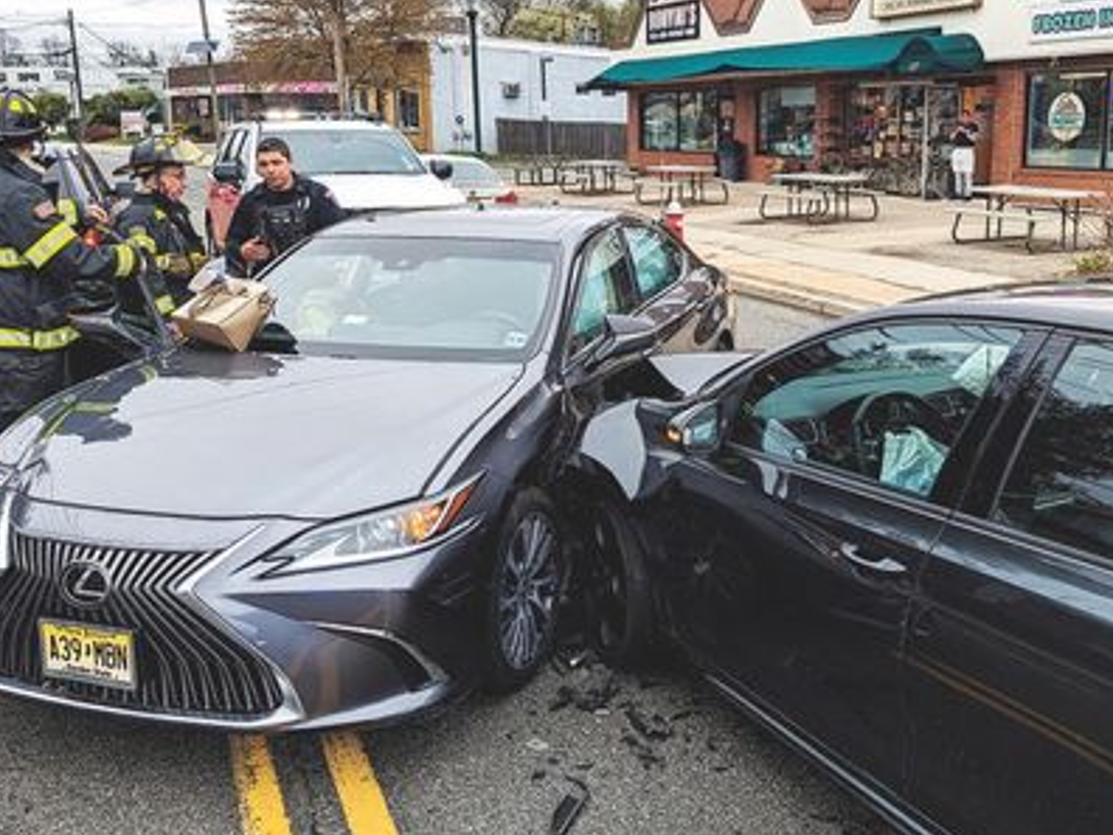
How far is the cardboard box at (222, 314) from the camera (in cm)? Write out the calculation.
Edge pixels: (172, 314), (270, 314)
Physical size ~ 37.4 cm
Size in pixels = 270 - 172 = 98 px
Focal length ~ 1060 px
Distance from the camera = focal length * physical size / size in pixels = 1060 * 37.4 / 98 = 404.5 cm
